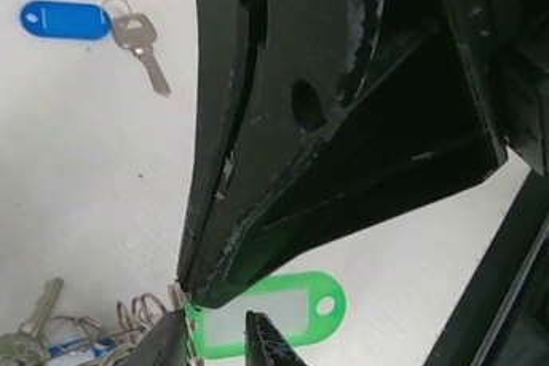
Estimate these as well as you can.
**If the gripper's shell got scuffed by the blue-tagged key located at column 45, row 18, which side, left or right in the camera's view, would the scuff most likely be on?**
left

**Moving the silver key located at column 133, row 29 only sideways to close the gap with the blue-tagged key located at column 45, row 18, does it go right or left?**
left

